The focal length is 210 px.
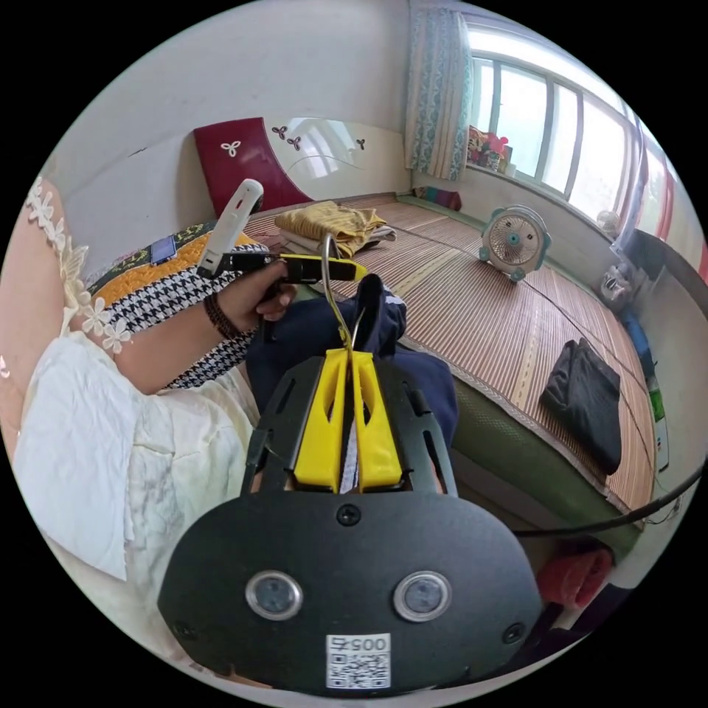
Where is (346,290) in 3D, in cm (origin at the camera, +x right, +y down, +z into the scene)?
(-2.8, -20.5, 60.4)

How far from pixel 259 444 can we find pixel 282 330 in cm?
34.6

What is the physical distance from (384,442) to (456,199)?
7.425ft

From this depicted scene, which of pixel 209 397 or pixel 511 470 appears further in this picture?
pixel 511 470

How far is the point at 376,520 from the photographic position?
4.4cm

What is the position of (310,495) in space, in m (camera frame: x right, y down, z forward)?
(-0.013, 0.038, 0.049)

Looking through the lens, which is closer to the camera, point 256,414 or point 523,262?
point 256,414

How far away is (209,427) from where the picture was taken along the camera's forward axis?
22.1cm

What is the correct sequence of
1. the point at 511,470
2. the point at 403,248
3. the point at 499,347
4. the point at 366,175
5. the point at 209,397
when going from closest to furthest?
the point at 209,397 → the point at 511,470 → the point at 499,347 → the point at 403,248 → the point at 366,175

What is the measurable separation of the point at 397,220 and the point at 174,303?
4.111 feet

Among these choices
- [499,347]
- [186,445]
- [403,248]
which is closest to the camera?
[186,445]

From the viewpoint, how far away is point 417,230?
3.356 ft

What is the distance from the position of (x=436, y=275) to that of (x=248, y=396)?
2.292 feet

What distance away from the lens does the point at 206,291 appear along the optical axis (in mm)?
490

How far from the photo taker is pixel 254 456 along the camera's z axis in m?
0.062

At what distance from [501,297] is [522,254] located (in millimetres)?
306

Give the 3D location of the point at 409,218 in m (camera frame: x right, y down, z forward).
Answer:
(0.361, -0.937, 1.182)

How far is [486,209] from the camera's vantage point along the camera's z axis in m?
1.373

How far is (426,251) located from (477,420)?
74.1 cm

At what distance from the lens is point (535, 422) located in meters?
0.356

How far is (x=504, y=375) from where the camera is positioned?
43.7cm

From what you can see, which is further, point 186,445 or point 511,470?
point 511,470

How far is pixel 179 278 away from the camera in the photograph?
0.418m
